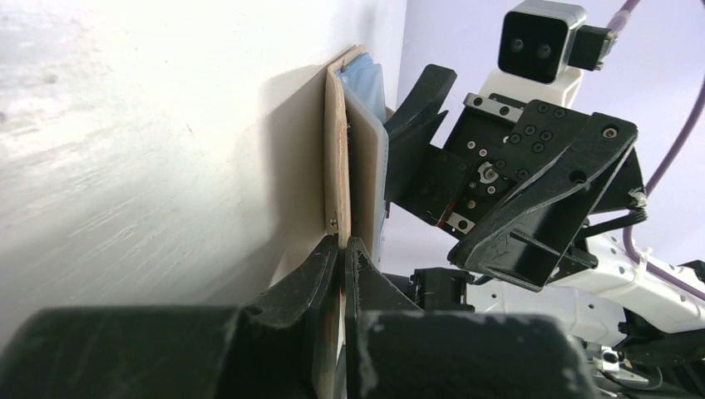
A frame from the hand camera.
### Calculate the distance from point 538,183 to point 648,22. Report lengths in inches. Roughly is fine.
24 in

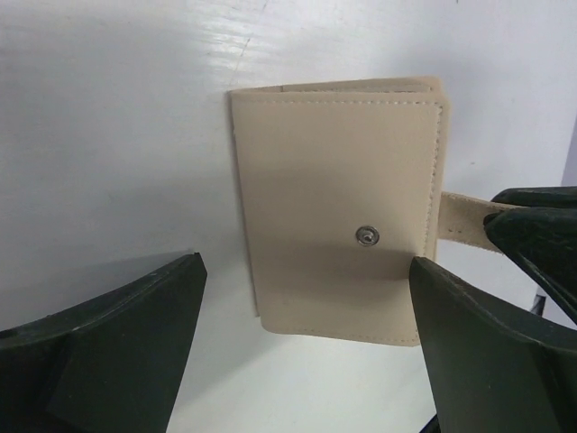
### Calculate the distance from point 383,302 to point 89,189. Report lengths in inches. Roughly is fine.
5 in

